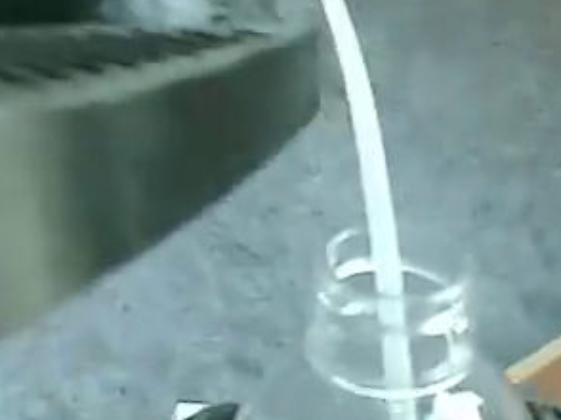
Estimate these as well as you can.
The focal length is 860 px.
[request] Identify the one closer to the camera: point (216, 375) or point (558, 205). Tell me briefly.
[reply] Of point (216, 375) and point (558, 205), the camera is closer to point (216, 375).
[request] Identify the one closer to the camera: point (75, 403) or point (445, 79). Tell me briefly.
[reply] Of point (75, 403) and point (445, 79), the camera is closer to point (75, 403).
[request] distance from camera to point (489, 214), in inches? Tell me briefly.
[reply] Point (489, 214) is at a depth of 13.2 inches.
[request] Give the depth of point (474, 272) relative to the camera. (Unit: inches) Tell me briefly.
[reply] Point (474, 272) sits 12.4 inches from the camera.
[request] Is point (235, 312) at less than 6.6 inches from the camera? Reply YES or NO.
[reply] NO.
[request] How far is point (445, 79) from point (558, 205), in inches? Tell me briefly.
[reply] Point (445, 79) and point (558, 205) are 3.4 inches apart.
